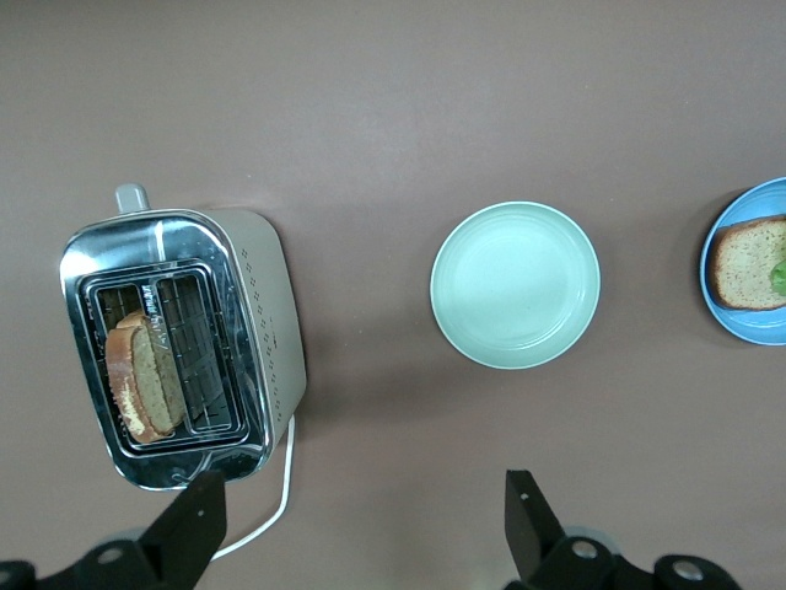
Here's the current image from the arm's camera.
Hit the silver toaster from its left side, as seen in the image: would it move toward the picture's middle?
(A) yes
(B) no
(A) yes
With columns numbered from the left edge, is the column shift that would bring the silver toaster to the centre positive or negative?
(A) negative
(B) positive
(B) positive
